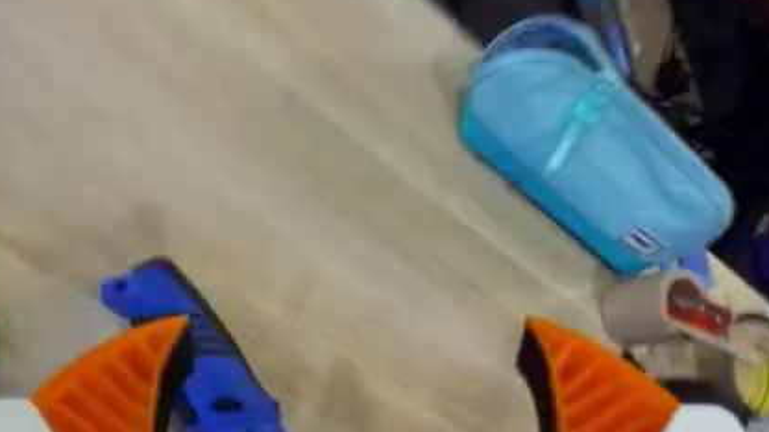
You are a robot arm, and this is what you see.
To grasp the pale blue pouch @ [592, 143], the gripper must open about 10.7 cm.
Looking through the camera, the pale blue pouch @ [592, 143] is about 47.8 cm away.
